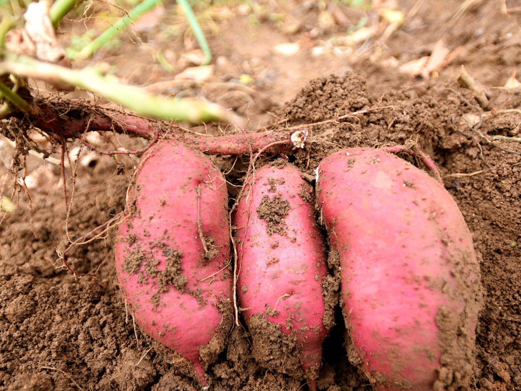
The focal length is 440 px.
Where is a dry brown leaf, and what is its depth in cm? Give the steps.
Pixel: (431, 61)
Endpoints: (402, 72), (463, 46)
Span in pixels = √((463 - 402)² + (72 - 46)²) = 66 px
Actual span ≈ 5.1 cm
Distance = focal length × actual span / span in pixels = 440 × 5.1 / 66 = 34.0 cm
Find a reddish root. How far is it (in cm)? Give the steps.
Pixel: (148, 129)
Endpoints: (31, 116), (292, 147)
Span in pixels = √((292 - 31)² + (147 - 116)²) = 263 px
Actual span ≈ 15.3 cm
Distance = focal length × actual span / span in pixels = 440 × 15.3 / 263 = 25.6 cm
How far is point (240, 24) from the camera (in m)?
0.433
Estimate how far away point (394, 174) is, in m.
0.218
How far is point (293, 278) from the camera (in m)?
0.219
